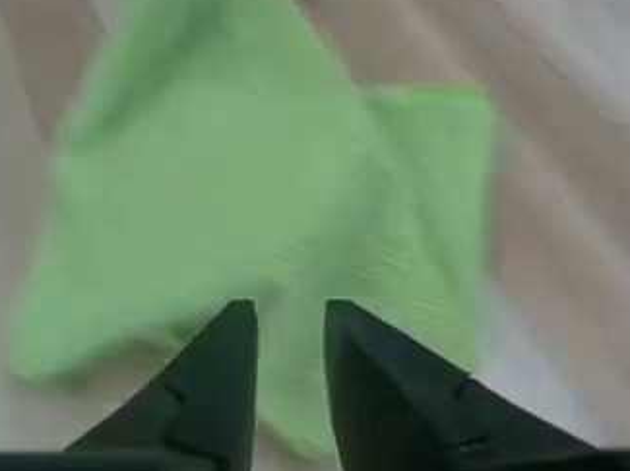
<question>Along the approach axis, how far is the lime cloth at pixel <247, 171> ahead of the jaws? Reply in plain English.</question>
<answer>13.1 centimeters along the approach axis.</answer>
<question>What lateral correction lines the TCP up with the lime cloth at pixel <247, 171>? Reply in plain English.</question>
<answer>0.4 centimeters left, more or less.</answer>
